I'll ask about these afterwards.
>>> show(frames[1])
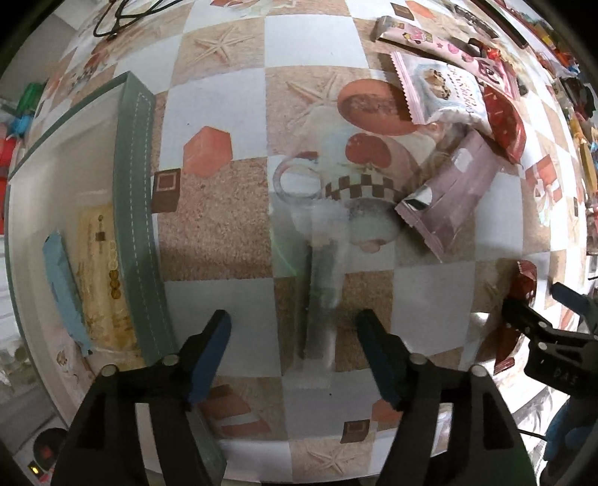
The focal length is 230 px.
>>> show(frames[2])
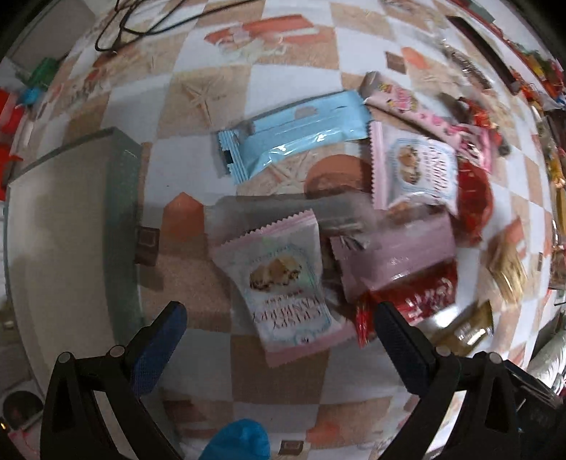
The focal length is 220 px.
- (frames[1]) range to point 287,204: 11.6 cm
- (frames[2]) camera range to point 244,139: 13.1 cm
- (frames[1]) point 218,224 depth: 11.7 cm
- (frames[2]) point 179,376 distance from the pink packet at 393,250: 19.0 cm
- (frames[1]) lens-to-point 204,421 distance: 12.9 cm
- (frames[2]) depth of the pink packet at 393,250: 12.9 cm
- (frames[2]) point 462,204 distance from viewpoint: 12.2 cm
